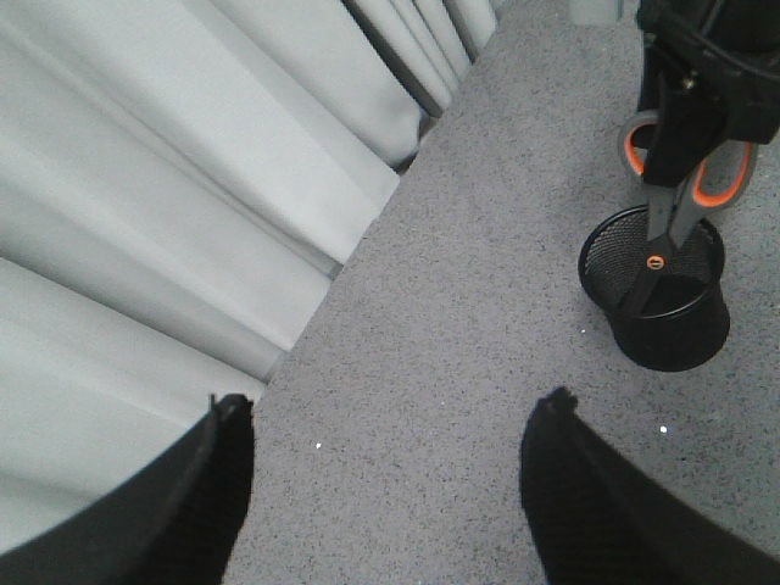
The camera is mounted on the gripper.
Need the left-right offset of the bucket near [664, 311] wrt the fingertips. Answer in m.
The side-to-side move that centers the gripper on the bucket near [664, 311] is 0.17 meters to the right.
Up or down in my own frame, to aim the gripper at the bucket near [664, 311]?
In the tool frame, pointing straight at the bucket near [664, 311] requires the gripper to move down.
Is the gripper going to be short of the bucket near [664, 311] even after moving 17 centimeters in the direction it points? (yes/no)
Yes.
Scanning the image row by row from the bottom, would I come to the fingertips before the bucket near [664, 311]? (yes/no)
Yes.
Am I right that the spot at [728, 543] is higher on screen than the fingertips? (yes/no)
No.
